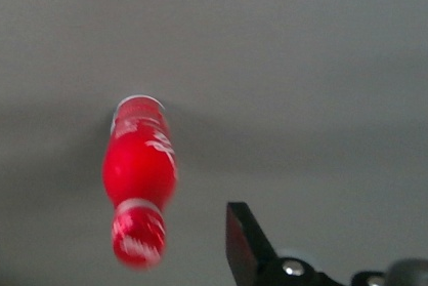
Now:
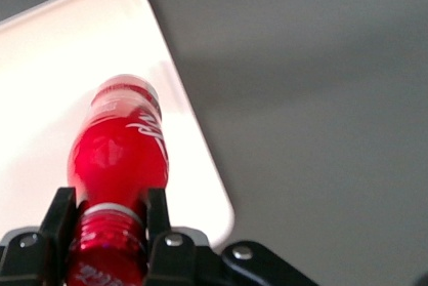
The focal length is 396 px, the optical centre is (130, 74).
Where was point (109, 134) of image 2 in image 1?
moved
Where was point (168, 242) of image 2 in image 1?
on the gripper
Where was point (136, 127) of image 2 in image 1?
moved
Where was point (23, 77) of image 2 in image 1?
out of view
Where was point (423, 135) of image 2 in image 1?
out of view
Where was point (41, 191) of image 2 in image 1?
out of view
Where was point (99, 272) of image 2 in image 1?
moved
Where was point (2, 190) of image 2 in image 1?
out of view
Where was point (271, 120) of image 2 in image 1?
out of view
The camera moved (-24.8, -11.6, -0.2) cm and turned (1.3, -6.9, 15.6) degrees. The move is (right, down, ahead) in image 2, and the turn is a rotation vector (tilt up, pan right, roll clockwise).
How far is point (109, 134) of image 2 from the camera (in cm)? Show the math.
Match in image 1: it moved, so can't triangulate
Depth ≈ 16.6 cm
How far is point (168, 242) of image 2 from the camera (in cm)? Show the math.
Match in image 1: it moves with the camera, so can't triangulate
Depth ≈ 10.7 cm
